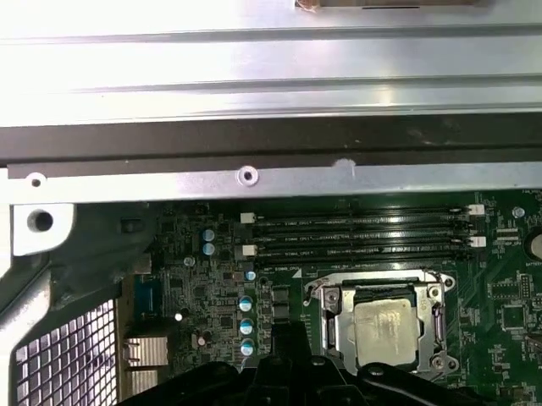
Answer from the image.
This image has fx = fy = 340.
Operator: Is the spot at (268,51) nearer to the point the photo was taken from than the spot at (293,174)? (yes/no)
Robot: no
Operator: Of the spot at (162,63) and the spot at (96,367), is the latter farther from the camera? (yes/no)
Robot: no
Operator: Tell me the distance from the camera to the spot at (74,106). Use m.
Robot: 0.254 metres from the camera.
